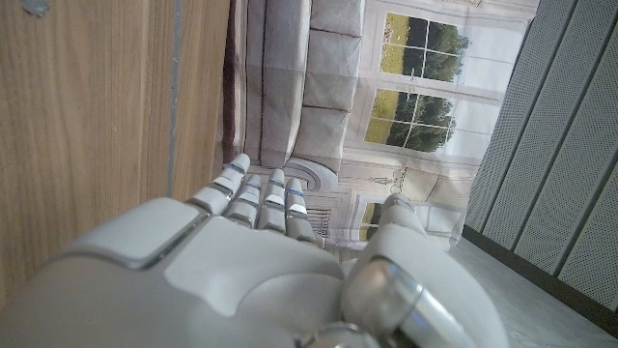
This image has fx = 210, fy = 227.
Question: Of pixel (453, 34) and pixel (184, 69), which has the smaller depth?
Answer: pixel (184, 69)

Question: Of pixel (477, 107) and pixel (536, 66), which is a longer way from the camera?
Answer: pixel (536, 66)

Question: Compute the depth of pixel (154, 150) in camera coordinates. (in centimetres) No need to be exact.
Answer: 36

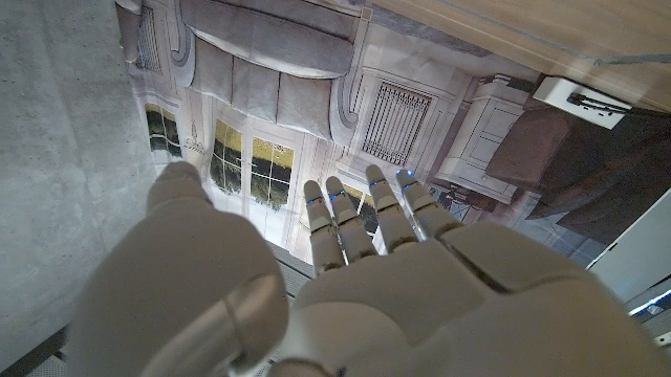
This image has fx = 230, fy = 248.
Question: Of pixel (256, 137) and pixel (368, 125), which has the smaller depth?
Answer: pixel (368, 125)

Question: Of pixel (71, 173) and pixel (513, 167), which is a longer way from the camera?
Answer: pixel (71, 173)

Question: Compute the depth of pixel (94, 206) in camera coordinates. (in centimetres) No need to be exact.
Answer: 105

